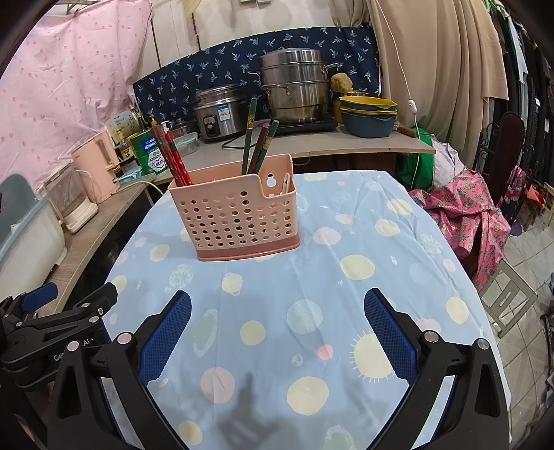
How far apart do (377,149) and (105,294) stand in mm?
759

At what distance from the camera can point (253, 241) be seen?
34.3 centimetres

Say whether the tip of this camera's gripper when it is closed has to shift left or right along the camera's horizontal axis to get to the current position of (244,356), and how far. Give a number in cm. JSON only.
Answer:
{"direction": "left", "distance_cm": 4.3}

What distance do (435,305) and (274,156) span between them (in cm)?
32.8

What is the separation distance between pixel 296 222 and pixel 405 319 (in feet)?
0.895

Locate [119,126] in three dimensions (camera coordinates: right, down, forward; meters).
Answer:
(-0.888, -0.594, 0.841)

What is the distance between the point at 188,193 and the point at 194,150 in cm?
69.3

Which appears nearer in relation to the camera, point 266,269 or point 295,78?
point 266,269

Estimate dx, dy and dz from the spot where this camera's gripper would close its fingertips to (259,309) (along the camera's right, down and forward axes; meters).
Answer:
(-0.026, 0.067, 0.150)

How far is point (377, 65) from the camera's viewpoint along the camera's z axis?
2.503 ft

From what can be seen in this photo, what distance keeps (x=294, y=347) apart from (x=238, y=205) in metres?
0.203

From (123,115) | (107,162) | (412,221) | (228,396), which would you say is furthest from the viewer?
(123,115)

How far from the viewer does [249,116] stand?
0.224m

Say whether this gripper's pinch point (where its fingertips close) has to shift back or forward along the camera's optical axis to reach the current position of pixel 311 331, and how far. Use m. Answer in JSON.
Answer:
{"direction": "forward", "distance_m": 0.116}

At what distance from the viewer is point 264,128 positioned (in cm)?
22.2

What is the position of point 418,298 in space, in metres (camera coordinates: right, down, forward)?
(0.198, 0.093, 0.247)

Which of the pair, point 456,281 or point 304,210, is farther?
point 304,210

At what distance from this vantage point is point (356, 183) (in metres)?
0.500

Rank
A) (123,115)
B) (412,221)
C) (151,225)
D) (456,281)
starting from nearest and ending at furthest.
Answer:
(456,281) → (412,221) → (151,225) → (123,115)

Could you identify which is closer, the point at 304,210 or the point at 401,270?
the point at 401,270

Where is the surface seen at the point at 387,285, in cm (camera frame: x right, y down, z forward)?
(15.7, 7.5, 27.4)

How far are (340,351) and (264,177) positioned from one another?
0.908 feet

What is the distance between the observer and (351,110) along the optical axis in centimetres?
65.1

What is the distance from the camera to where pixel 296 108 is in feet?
2.410

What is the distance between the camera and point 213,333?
257 millimetres

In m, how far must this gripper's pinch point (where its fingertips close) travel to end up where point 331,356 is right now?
0.151

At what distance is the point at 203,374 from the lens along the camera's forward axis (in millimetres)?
213
